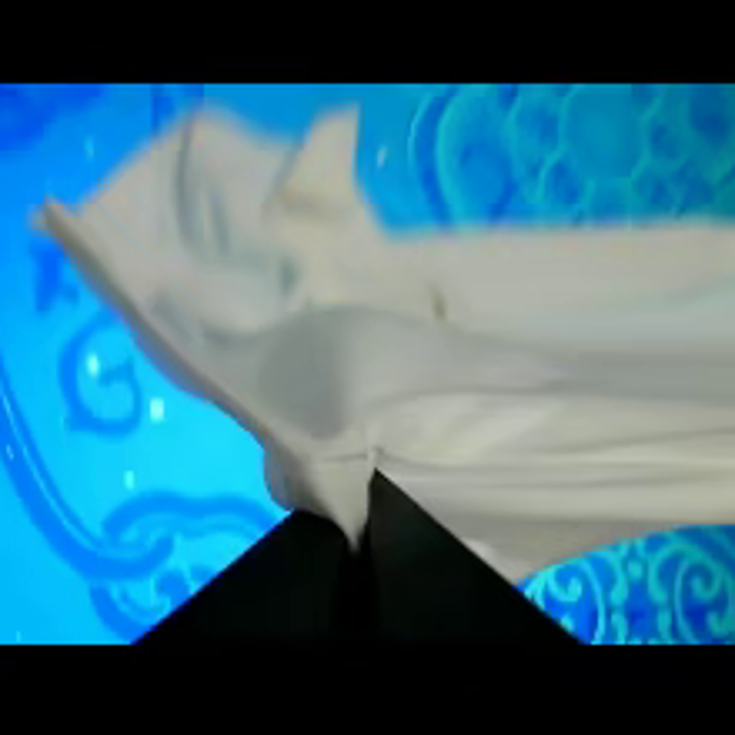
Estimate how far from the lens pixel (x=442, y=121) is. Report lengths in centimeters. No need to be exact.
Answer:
Approx. 58 cm
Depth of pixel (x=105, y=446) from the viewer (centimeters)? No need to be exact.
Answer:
Approx. 45 cm
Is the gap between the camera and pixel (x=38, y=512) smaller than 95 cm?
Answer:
Yes
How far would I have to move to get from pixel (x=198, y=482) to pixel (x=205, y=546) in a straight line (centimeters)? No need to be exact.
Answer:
Approx. 4 cm
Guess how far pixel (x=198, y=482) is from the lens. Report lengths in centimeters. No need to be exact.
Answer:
Approx. 47 cm
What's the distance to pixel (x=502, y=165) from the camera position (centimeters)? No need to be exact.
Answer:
Approx. 59 cm
